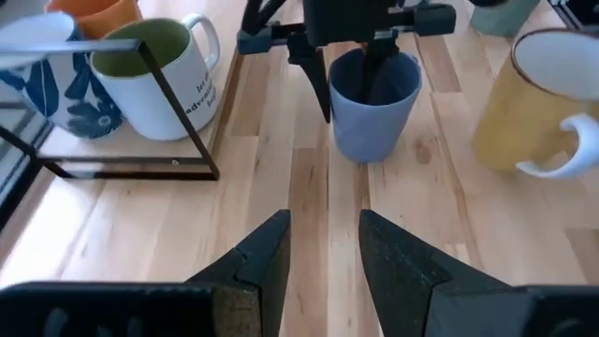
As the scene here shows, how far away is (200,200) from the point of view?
1.108 ft

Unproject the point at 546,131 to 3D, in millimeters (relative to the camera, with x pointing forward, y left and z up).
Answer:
(260, -212, 34)

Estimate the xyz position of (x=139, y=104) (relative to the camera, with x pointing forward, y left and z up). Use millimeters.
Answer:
(270, 145, 60)

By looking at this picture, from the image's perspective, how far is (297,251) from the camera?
0.30 meters

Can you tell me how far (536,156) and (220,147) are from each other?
34.0 centimetres

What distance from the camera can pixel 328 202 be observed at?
12.81 inches

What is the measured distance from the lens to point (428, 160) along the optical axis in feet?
1.13

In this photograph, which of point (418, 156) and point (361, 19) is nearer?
point (361, 19)

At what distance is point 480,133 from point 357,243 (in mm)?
181

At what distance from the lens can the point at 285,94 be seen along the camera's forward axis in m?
0.42

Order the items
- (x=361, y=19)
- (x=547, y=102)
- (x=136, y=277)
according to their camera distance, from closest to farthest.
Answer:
(x=361, y=19), (x=547, y=102), (x=136, y=277)

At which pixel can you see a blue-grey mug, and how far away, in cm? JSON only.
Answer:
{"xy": [369, 118], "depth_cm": 27.7}

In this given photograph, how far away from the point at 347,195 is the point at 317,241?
0.06m

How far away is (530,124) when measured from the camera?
0.866ft

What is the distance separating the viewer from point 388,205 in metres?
0.32

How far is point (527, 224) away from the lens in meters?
0.29

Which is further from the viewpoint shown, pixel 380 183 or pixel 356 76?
pixel 380 183

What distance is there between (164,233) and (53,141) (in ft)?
0.56
